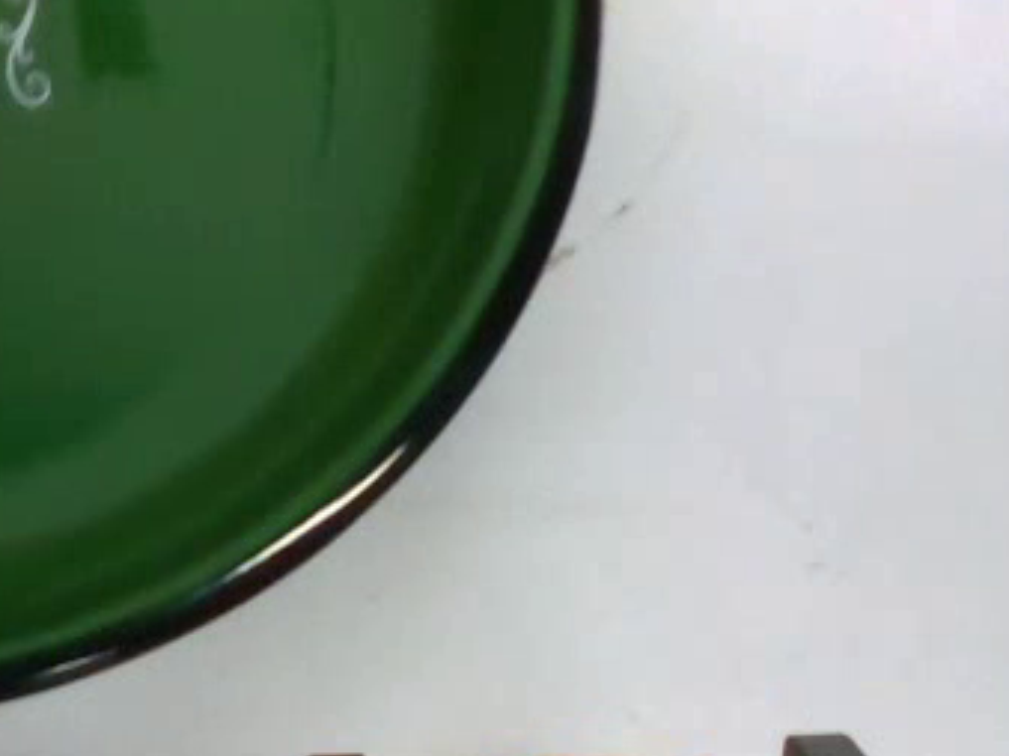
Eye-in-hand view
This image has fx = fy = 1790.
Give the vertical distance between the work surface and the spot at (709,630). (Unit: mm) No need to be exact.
It's 0 mm up.
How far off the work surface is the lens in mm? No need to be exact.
It's 259 mm up.
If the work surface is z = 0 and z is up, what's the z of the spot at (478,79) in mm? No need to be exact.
It's 19 mm up.
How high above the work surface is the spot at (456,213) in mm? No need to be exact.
It's 20 mm up.
